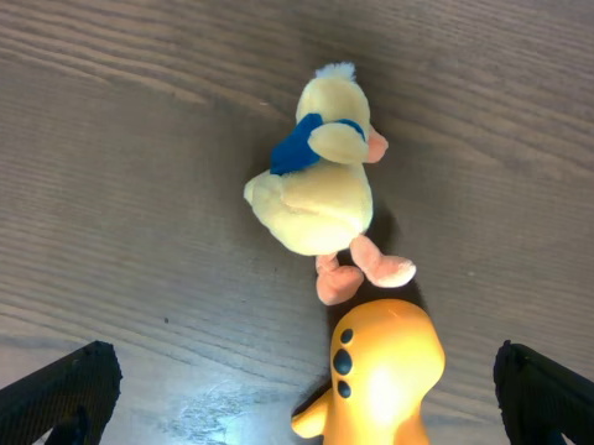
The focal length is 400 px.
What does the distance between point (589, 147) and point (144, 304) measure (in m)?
0.346

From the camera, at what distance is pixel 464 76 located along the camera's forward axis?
0.996ft

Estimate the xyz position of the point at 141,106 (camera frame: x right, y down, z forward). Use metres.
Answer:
(-0.112, -0.084, 0.291)

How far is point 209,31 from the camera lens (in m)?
0.301

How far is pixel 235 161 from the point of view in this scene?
0.947 feet

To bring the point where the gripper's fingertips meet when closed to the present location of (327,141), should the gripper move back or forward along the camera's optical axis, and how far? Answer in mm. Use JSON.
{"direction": "forward", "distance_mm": 124}

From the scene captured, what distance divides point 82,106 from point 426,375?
0.290 metres

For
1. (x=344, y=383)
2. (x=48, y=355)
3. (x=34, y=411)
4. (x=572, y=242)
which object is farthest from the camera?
(x=572, y=242)

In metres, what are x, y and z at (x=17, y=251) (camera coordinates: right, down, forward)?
(-0.191, 0.020, 0.275)

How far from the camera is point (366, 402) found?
214 mm

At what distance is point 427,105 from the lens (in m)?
0.299

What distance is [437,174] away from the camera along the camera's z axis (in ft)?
0.961

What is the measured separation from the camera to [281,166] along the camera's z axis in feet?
0.779

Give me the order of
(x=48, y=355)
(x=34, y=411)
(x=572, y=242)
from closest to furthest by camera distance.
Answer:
(x=34, y=411) < (x=48, y=355) < (x=572, y=242)

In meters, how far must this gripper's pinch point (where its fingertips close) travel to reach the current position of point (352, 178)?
0.149

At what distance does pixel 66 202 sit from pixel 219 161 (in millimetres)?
110

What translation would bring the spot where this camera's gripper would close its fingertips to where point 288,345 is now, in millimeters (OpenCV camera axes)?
(-6, 50, 178)

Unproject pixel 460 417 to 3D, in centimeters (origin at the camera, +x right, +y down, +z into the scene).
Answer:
(11.2, 13.3, 27.1)

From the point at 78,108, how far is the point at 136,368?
0.188 m

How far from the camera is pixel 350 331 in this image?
0.738 ft

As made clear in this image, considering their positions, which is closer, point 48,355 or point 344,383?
point 344,383

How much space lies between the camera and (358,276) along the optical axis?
265 mm

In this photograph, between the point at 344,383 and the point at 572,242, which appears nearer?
the point at 344,383

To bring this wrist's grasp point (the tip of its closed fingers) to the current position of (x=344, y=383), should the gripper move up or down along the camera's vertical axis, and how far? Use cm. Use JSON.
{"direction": "down", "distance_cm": 5.4}

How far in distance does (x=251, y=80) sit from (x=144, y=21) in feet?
0.306

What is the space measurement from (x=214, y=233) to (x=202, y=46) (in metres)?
0.140

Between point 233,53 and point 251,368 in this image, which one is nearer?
point 251,368
